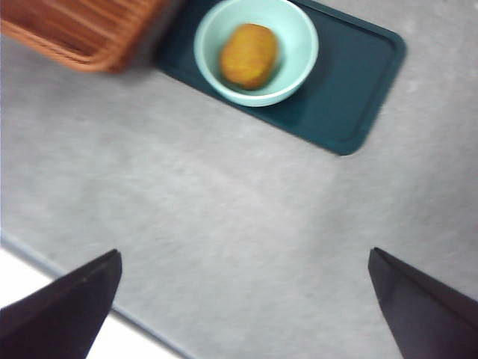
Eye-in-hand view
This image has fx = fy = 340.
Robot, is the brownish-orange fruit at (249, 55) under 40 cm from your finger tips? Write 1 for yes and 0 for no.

1

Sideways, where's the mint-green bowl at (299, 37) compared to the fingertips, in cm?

Should be 5.8 cm to the right.

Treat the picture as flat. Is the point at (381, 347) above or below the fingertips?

In the picture, the point at (381, 347) is below the fingertips.

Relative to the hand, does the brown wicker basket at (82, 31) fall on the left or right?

Left, no doubt.

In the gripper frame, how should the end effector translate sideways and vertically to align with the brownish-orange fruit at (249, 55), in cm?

Go 0.4 cm to the right and 6.4 cm up.

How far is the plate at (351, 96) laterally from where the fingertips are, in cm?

My estimate is 12.0 cm to the right.

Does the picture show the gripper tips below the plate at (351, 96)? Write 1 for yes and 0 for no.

1.

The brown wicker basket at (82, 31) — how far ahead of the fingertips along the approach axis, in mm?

353 mm or so.

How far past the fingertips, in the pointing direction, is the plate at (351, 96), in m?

Something like 0.286 m.

